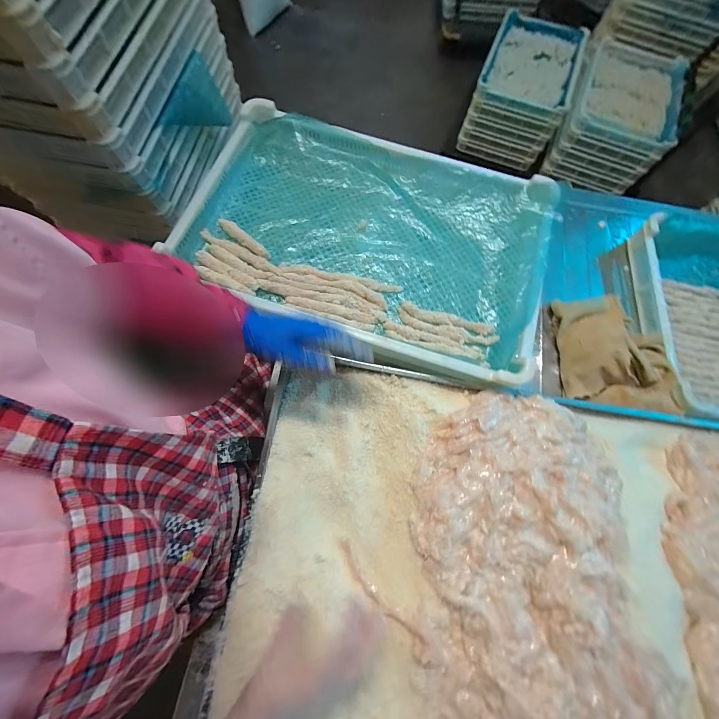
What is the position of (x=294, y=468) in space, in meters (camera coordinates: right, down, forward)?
(-0.090, 0.152, 0.426)

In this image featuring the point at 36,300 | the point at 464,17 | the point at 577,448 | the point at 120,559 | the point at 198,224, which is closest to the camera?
the point at 120,559

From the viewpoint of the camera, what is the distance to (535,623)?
13.12 inches

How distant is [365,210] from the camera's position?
1.831ft

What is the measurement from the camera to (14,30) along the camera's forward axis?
438 mm

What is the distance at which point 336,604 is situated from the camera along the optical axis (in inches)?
14.62

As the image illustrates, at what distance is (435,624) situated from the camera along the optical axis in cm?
34.5

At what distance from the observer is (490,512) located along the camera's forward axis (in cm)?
37.4

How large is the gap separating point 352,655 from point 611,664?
0.268 meters

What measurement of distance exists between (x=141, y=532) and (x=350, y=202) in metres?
0.563

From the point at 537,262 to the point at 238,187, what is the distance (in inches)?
21.53

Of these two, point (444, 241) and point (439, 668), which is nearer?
point (439, 668)

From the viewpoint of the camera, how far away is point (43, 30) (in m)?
0.477

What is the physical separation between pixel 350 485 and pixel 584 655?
0.984ft

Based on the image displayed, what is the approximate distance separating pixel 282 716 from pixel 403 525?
0.209 metres

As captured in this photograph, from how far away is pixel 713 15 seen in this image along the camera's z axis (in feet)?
4.344

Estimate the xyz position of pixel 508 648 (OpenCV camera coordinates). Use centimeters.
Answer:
(15.8, 30.6, 32.4)

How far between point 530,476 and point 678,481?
9.11 inches

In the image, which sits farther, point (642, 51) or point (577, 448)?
point (642, 51)

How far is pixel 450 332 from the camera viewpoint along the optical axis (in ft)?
1.596

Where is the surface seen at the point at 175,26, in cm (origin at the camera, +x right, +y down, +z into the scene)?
(-40.9, -74.2, 68.1)

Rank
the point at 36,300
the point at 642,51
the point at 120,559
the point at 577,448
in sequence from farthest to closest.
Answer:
the point at 642,51 → the point at 577,448 → the point at 36,300 → the point at 120,559
